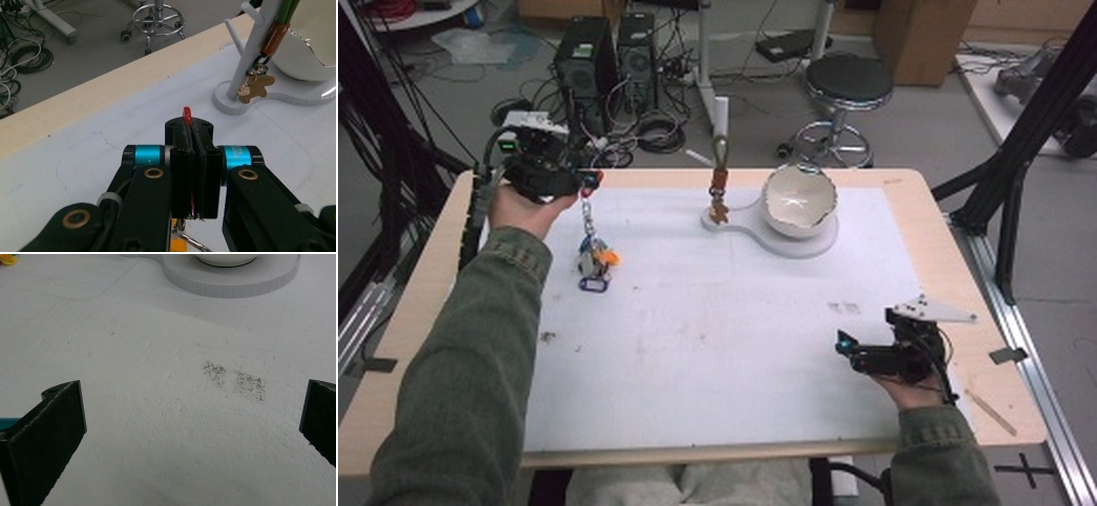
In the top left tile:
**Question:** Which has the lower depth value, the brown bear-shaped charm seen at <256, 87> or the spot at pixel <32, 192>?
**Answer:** The spot at pixel <32, 192>.

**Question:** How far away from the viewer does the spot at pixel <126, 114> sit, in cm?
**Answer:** 33 centimeters.

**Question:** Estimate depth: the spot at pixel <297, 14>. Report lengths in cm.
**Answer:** 35 centimeters.

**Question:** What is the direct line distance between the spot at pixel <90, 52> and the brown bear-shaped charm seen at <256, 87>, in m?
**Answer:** 1.23 meters.

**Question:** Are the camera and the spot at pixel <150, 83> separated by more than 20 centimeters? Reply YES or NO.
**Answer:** YES.

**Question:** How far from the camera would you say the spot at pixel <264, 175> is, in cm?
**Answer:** 7 centimeters.

